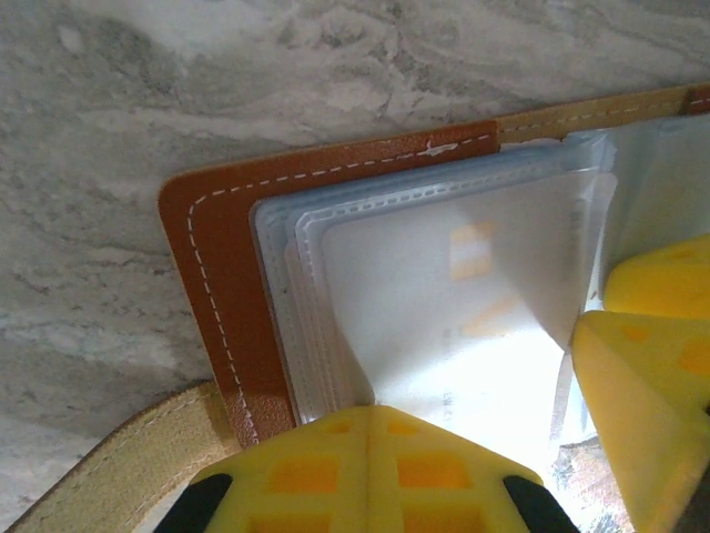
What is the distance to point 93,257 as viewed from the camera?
0.07 meters

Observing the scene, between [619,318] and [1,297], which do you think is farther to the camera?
[619,318]

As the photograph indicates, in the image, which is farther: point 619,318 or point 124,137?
point 619,318

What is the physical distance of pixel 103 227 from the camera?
0.07 metres

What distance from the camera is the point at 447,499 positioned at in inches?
2.28

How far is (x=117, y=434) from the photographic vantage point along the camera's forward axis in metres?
0.08

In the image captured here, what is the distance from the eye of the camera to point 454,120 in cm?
7.7

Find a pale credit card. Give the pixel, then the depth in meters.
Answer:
(477, 289), 0.085 meters

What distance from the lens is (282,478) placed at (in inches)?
2.65

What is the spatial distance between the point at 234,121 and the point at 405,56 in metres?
0.03

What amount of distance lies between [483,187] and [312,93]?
0.03 metres

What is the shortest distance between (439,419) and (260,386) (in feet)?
0.14

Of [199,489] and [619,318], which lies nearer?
[199,489]

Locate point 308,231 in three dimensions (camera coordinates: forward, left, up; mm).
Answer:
(70, 8, 6)

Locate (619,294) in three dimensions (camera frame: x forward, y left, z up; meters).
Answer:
(0.104, -0.062, -0.007)

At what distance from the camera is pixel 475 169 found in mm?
75

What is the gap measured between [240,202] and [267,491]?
0.04 meters

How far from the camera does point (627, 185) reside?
9.2cm
